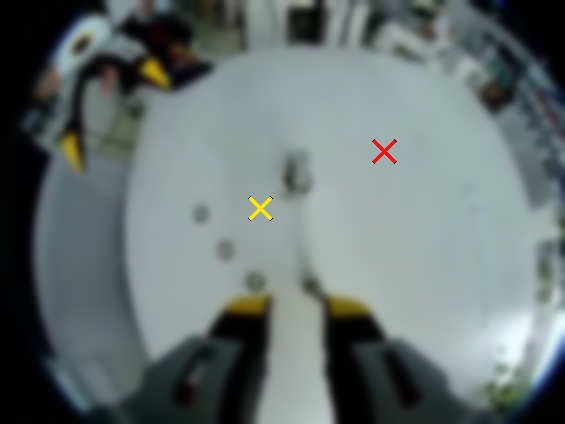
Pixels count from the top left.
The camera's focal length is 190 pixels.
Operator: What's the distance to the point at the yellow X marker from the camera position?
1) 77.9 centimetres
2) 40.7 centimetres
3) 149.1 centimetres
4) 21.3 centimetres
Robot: 4)
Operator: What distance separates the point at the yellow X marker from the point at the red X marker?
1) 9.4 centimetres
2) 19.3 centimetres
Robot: 2)
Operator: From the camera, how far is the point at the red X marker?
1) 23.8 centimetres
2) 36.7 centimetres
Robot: 1)
